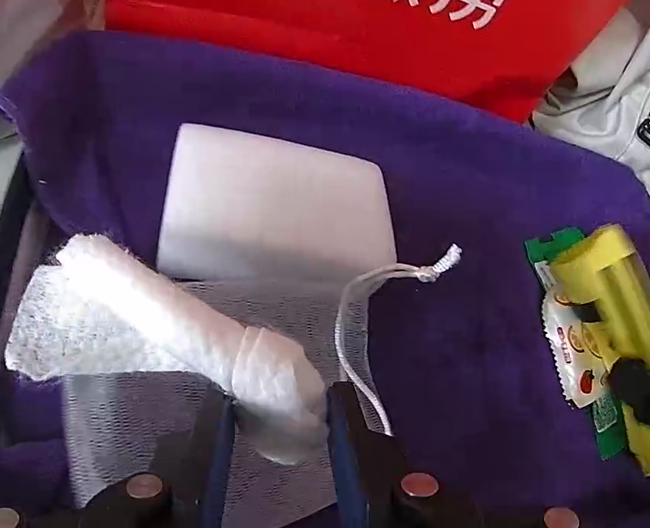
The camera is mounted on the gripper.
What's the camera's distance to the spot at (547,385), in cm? Roughly 20.5 cm.
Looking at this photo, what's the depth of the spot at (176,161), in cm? Roughly 15.3 cm.
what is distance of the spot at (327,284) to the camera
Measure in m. Roughly 0.161 m.
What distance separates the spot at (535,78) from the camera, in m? Roughly 0.214 m.
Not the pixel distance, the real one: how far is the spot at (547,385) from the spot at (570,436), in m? Roughly 0.030 m.
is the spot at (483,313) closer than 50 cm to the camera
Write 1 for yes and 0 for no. 1
